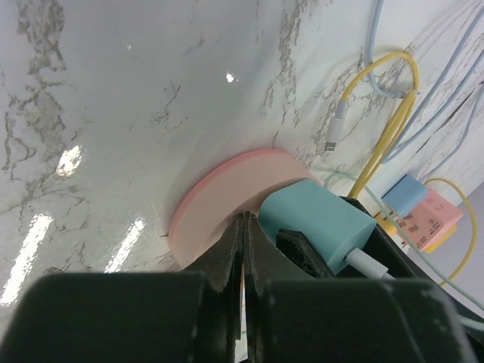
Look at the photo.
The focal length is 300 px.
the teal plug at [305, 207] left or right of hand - right
